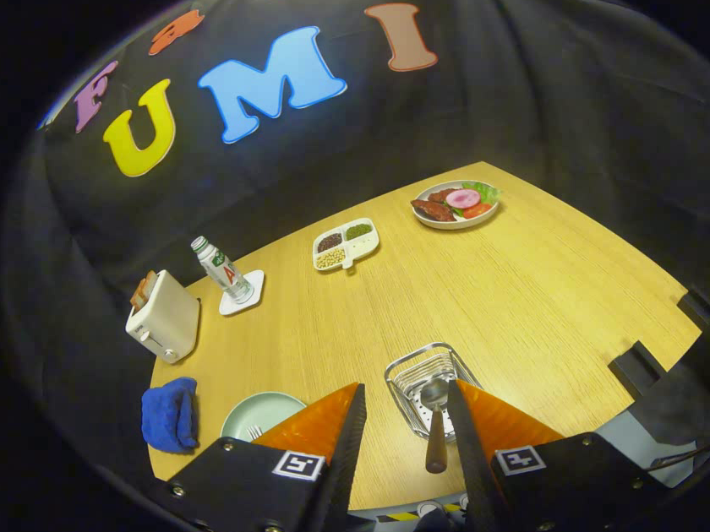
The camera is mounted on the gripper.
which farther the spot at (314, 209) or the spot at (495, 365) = the spot at (314, 209)
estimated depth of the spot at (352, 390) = 133 mm
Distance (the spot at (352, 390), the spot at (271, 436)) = 57 mm
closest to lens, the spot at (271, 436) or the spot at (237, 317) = the spot at (271, 436)
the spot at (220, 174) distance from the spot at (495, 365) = 864 mm
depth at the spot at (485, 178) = 720 mm
